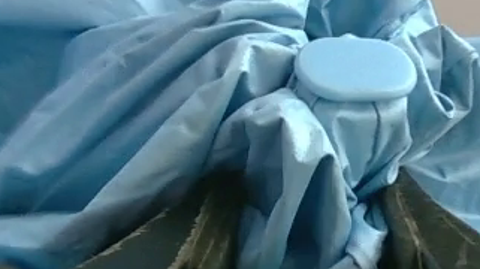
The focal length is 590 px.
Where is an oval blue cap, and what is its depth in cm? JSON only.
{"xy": [343, 67], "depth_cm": 12.0}
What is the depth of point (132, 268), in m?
0.077
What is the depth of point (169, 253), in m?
0.084
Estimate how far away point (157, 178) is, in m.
0.114
